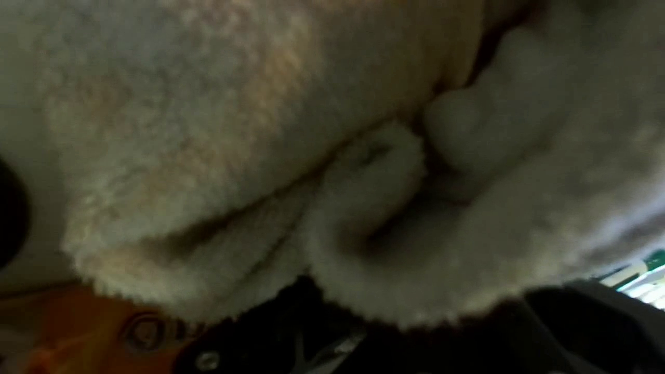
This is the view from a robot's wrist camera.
**Question:** From this vantage point, how far off is point x=25, y=175? Roughly is fine.
**Answer:** 0.09 m

**Question:** From the camera, how far is point x=56, y=283? Roughly is fine.
**Answer:** 0.13 m

**Question:** Let me know the depth of point x=185, y=336. Roughly is fine.
**Answer:** 0.14 m

**Question:** distance camera point x=42, y=341
Roughly is fine.
**Answer:** 0.12 m

**Question:** Point x=25, y=175 and point x=57, y=293: distance? Roughly is fine.
**Answer:** 0.06 m

**Question:** Could you work out the distance between point x=56, y=283 and point x=185, y=336? Roughly is fine.
**Answer:** 0.05 m

**Question:** Guess how far point x=57, y=293 is from the lens. Roughly is fine.
**Answer:** 0.13 m

